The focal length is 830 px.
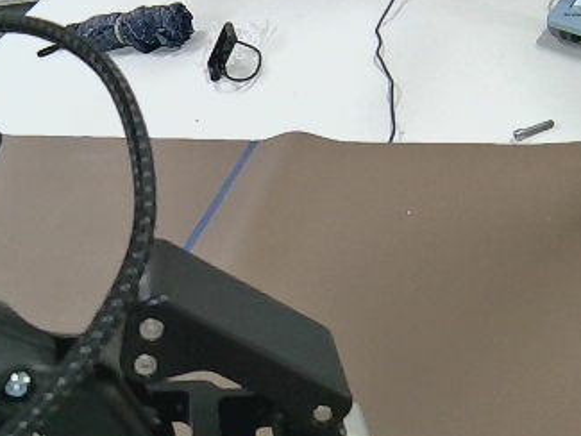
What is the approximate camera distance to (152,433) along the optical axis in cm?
21.3

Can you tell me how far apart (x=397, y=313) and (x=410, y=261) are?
2.22 inches

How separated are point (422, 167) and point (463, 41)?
38.9 cm

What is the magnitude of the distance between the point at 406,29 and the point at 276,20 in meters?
0.22

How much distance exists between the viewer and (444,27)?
114.0 centimetres

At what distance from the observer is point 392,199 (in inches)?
29.40

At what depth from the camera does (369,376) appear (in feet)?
1.99

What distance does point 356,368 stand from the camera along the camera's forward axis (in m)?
0.61

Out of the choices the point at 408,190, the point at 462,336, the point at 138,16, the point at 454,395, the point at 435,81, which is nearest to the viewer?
the point at 454,395

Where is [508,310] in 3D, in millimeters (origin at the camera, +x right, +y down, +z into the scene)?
(156, 67, 621)

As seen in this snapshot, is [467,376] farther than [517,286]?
No

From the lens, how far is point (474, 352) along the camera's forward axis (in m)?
0.60

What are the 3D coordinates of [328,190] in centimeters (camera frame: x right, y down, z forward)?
(3.4, -2.5, 77.9)

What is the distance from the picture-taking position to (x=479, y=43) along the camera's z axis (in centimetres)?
108.8

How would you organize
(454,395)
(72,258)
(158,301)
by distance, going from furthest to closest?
(72,258) → (454,395) → (158,301)

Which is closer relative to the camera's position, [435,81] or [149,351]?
[149,351]

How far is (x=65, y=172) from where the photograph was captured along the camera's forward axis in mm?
933

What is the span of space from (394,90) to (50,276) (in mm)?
497

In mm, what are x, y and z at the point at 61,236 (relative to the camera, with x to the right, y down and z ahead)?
(-238, 19, 842)

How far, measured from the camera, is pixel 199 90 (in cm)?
119.5

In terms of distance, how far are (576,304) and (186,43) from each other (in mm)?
859

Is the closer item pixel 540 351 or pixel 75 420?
pixel 75 420

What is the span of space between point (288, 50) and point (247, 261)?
0.55 metres
